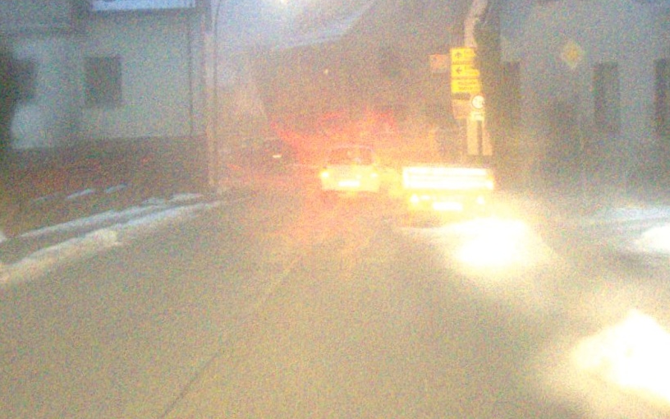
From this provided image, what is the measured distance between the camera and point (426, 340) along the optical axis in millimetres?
10377

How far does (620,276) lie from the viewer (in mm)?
14695

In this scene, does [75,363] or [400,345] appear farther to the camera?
[400,345]

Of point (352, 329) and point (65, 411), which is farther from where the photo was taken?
point (352, 329)

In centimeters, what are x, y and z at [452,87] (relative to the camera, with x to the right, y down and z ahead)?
(422, -421, 4770)

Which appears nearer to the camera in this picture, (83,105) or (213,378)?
(213,378)

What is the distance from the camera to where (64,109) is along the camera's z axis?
32.3 metres

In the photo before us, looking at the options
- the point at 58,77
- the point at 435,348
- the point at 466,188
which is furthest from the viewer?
the point at 58,77

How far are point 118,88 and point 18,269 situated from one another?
68.0ft

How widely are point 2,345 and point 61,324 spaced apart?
1.02 metres

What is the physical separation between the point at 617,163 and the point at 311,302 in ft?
59.7

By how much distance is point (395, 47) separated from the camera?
157 feet

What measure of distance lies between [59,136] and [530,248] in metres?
18.3

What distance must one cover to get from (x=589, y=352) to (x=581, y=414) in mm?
1901

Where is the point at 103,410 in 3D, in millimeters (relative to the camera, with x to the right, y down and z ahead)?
(-1331, 1098, 7724)

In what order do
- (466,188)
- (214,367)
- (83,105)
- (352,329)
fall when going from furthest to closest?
(83,105) → (466,188) → (352,329) → (214,367)

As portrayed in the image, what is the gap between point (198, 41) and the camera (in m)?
34.9

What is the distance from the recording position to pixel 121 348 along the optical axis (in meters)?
9.96

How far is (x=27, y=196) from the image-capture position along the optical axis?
2018 centimetres

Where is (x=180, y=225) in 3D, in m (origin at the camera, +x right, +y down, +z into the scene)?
(-2.85, 0.27, 24.53)

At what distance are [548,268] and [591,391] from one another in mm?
8143

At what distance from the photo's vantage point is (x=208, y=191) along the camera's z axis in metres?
35.1

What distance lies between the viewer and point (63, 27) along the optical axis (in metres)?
32.2
